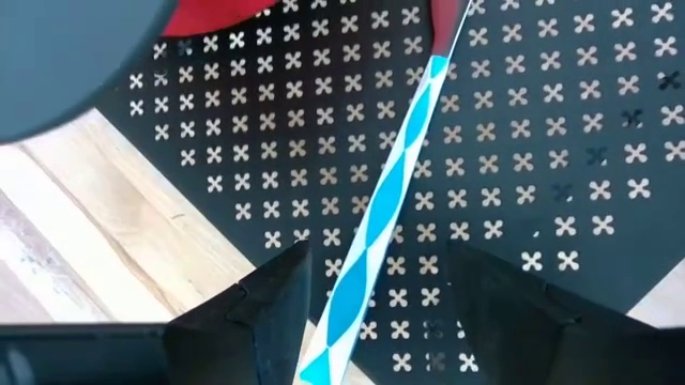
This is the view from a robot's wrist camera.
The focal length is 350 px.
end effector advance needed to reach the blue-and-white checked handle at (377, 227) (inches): 0.5
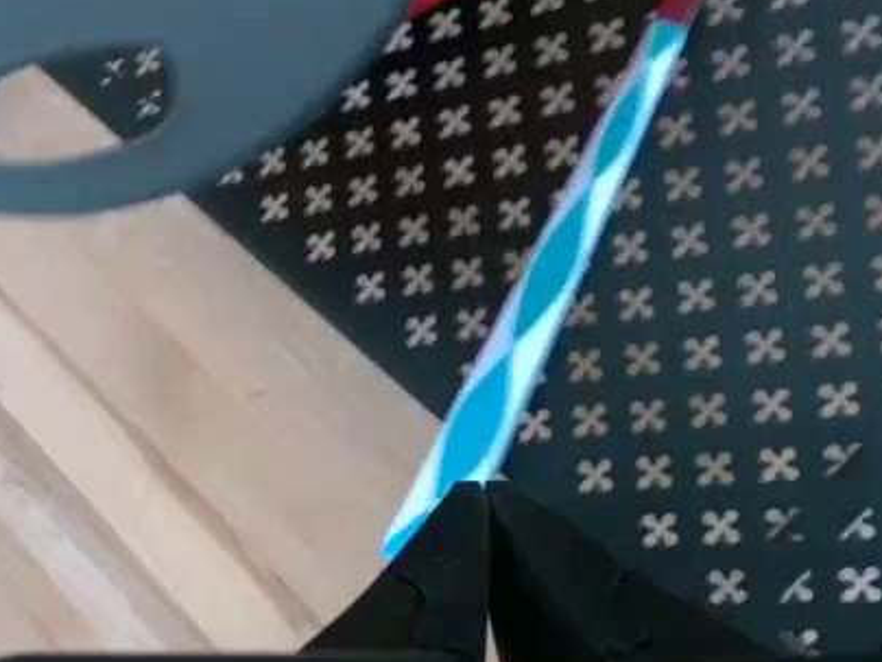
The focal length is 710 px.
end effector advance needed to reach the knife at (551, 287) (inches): 1.9
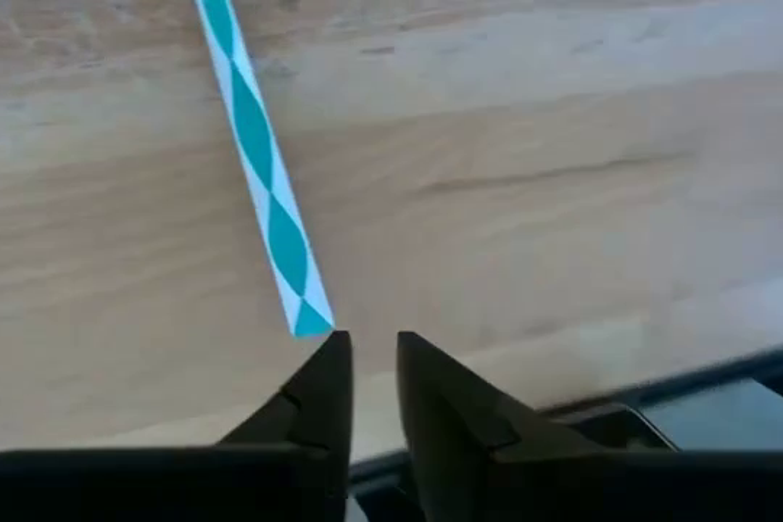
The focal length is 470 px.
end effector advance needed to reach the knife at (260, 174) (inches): 1.3
